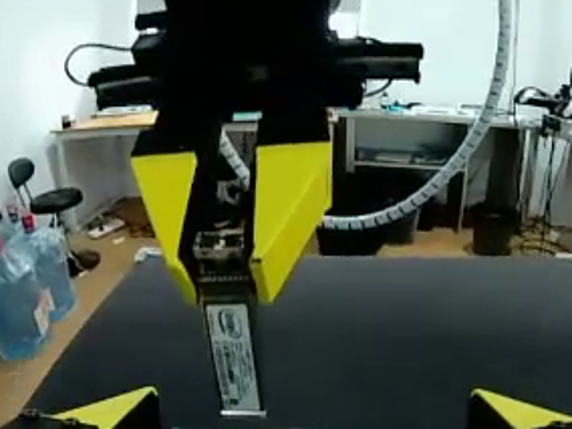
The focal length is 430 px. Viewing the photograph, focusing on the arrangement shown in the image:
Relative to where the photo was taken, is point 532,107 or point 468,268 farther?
point 532,107

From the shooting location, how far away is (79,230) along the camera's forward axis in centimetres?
273.1

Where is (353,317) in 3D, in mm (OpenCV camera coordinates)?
(76, 117, 468)

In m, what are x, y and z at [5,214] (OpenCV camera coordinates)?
(-1.625, -0.026, 2.062)

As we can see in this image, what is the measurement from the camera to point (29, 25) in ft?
6.81

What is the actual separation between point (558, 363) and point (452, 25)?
105.86 inches

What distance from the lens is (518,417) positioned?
0.275ft

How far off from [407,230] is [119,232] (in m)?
1.84

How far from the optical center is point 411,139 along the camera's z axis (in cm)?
264.6

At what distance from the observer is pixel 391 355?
0.40 meters

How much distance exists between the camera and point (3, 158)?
203.6cm

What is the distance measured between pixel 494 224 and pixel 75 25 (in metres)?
3.01

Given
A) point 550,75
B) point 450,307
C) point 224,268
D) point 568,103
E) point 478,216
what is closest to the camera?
point 224,268

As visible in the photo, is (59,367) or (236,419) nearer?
(236,419)

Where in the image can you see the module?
[234,359]

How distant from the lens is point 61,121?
2529 mm

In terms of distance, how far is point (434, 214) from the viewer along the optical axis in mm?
2639

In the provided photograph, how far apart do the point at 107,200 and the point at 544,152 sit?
10.187ft
